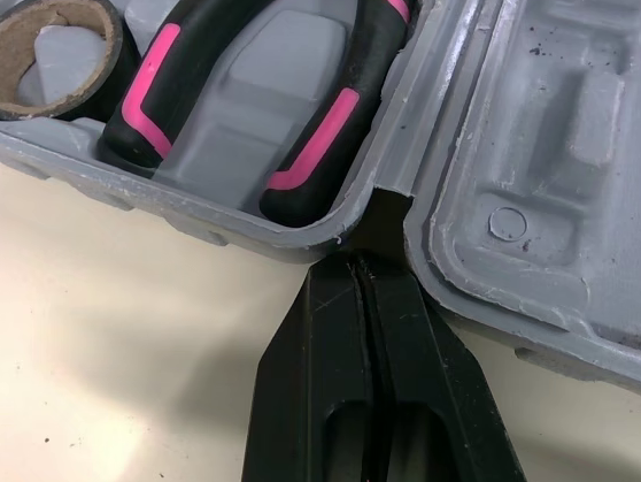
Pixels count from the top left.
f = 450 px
> quick q: the black tape roll at (44, 53) farther from cam than the point at (485, 269)?
A) No
B) Yes
B
> What's the straight distance from the point at (623, 221) over to the black tape roll at (44, 53)?
A) 146 mm
B) 260 mm
A
> What distance separates the point at (137, 411) from the camera?
A) 420 mm
B) 200 mm
C) 882 mm
D) 95 mm
D
> I'd like the distance from the camera to the point at (623, 221).
A) 185 mm
B) 90 mm
B
> How far does the point at (216, 71) lie from the point of view of this shot?
A) 111 mm
B) 33 mm
C) 60 mm
D) 205 mm
A
> Give the 3D distance separating the point at (134, 231) and the point at (140, 75).
A) 36 mm
B) 55 mm
C) 24 mm
D) 16 mm
A
